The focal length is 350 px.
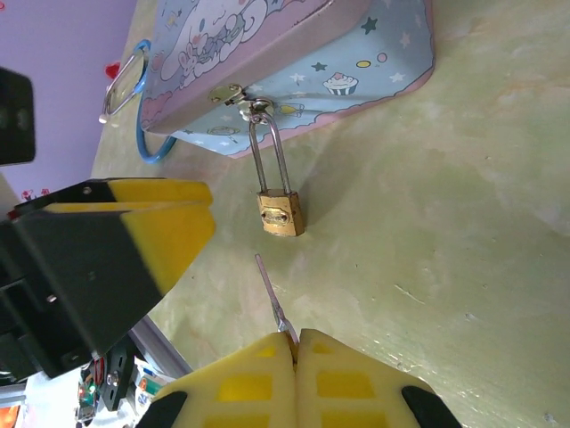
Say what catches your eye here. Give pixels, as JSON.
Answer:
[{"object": "key", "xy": [270, 292]}]

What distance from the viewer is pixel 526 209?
0.13m

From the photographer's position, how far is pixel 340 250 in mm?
191

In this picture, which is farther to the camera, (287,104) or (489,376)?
(287,104)

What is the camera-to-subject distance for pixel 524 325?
0.413 ft

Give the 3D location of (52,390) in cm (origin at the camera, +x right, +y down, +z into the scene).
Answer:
(-36.6, 27.4, 53.3)

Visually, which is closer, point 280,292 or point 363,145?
point 363,145

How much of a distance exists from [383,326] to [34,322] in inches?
5.75

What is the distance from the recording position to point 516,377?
0.409 ft

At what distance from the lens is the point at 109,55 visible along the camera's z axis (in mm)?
638

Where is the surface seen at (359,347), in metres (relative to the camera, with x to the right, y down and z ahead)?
(0.036, 0.066, 0.172)

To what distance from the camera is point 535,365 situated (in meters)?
0.12

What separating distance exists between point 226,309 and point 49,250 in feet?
0.50

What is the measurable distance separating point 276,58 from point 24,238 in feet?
0.39

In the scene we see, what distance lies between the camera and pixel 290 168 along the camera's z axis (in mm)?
231

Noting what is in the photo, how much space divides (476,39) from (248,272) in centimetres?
18.7

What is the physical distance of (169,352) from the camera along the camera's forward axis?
30.1cm
